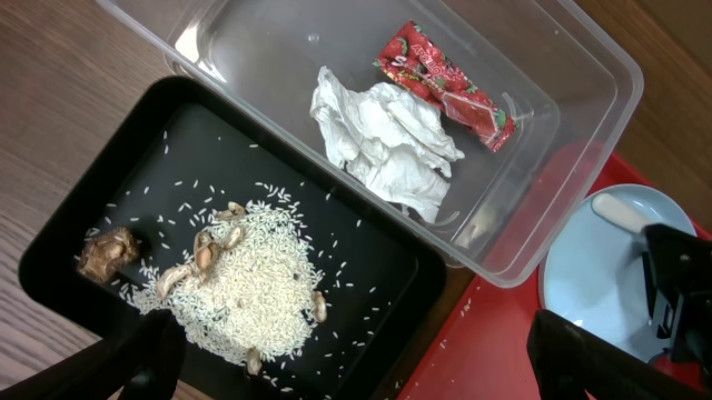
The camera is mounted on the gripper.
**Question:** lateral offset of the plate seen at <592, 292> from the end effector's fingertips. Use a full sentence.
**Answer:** The left/right displacement of the plate seen at <592, 292> relative to the tool tip is 24.0 centimeters to the right.

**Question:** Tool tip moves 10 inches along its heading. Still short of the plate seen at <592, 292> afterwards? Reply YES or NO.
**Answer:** NO

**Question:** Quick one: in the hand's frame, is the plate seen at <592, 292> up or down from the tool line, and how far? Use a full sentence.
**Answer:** For the arm to point straight at the plate seen at <592, 292>, its up/down shift in gripper coordinates is 17.2 centimeters down.

